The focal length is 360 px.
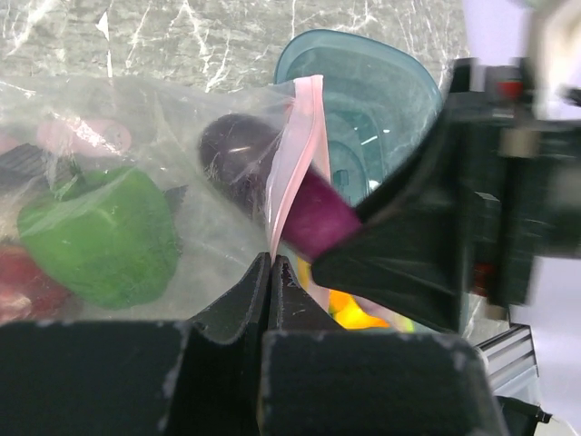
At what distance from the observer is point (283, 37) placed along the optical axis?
0.43m

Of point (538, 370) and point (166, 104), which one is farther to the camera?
point (538, 370)

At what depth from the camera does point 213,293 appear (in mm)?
352

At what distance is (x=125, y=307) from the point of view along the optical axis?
0.30 meters

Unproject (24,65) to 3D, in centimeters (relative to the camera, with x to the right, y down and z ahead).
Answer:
(-21.8, -12.7, 28.9)

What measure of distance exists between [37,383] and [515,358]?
758 mm

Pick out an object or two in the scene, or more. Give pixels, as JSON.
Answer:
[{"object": "pale pinkish-white zipper strip", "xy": [295, 154]}, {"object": "crinkly clear plastic zip-top bag", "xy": [191, 109]}]

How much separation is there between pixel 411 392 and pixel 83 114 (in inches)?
13.97

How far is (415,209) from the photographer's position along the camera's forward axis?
0.473 ft

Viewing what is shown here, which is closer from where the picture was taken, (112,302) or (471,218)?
(471,218)

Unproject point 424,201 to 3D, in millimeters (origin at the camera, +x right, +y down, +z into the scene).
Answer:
(52, -7, 138)

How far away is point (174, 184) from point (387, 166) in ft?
0.97

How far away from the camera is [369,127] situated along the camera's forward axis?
1.600ft

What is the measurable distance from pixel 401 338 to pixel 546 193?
0.11m

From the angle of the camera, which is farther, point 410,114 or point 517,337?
point 517,337

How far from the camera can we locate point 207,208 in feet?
1.17

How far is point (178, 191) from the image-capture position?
0.34m

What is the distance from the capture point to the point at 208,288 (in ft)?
1.15
